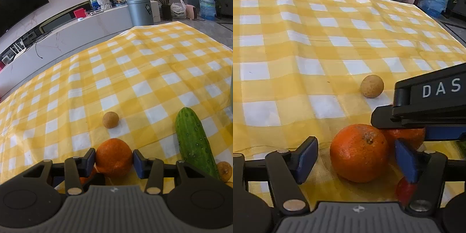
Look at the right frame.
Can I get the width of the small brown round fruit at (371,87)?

1 in

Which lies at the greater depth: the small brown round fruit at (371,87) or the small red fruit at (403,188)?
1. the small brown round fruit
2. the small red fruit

1. the small brown round fruit

